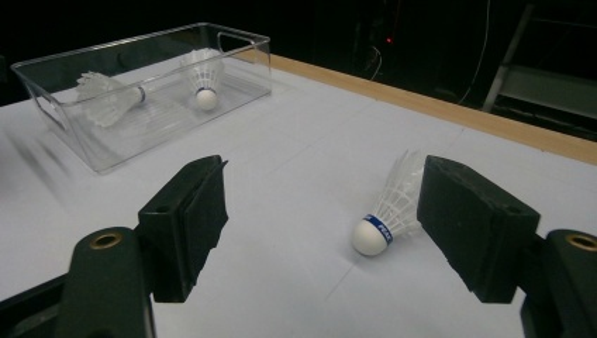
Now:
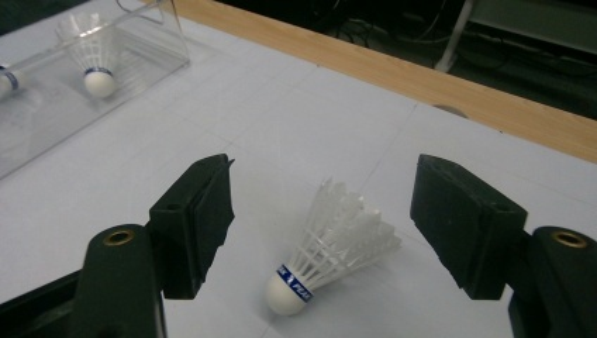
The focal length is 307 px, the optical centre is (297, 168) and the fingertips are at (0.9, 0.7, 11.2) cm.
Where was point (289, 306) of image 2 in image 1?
[373, 246]
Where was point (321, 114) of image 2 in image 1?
[383, 130]
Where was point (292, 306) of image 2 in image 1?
[376, 245]
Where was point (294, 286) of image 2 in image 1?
[379, 226]
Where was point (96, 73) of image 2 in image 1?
[206, 91]
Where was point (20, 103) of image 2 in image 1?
[141, 112]
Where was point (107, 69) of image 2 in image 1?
[213, 89]
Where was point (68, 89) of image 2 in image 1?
[177, 105]
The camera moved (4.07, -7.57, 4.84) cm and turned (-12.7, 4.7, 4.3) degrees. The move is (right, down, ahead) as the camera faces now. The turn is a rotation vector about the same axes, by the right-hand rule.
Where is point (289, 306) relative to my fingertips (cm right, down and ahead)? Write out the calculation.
Match in image 1: (373, 246)
Lens distortion: small
Without the rotation = (373, 246) rotated by (12.7, -4.7, -4.3) degrees = (348, 171)
Shift in y = 171 - 306 = -135 px
Pixels from centre = 171 - 168 = 3 px
Depth = (focal length · move down - pixels from centre · move ahead) / shift = (307 · (-7.57) - 3 · 4.84) / (-135) = (-2323.99 - 14.52) / (-135) = -2338.51 / (-135) = 17.3 cm
Right of the camera = (x - centre x) · depth / focal length = (289 - 297) · 17.3 / 307 = -0.5 cm
Down from the camera = (y - centre y) · depth / focal length = (306 - 168) · 17.3 / 307 = 7.8 cm
Offset = (right, down, depth) - fingertips = (-0.5, 7.8, 17.3) - (0.9, 0.7, 11.2) = (-1.4, 7.1, 6.1) cm
Would closing now pinch that exact spot? no
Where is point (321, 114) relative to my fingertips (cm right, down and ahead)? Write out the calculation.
Match in image 1: (383, 130)
Lens distortion: small
Without the rotation = (383, 130) rotated by (12.7, -4.7, -4.3) degrees = (355, 53)
Shift in y = 53 - 114 = -61 px
Pixels from centre = 53 - 168 = -115 px
Depth = (focal length · move down - pixels from centre · move ahead) / shift = (307 · (-7.57) - (-115) · 4.84) / (-61) = (-2323.99 - (-556.6)) / (-61) = -1767.39 / (-61) = 29.0 cm
Right of the camera = (x - centre x) · depth / focal length = (321 - 297) · 29.0 / 307 = 2.3 cm
Down from the camera = (y - centre y) · depth / focal length = (114 - 168) · 29.0 / 307 = -5.1 cm
Offset = (right, down, depth) - fingertips = (2.3, -5.1, 29.0) - (0.9, 0.7, 11.2) = (1.4, -5.8, 17.8) cm
Would closing now pinch that exact spot? no
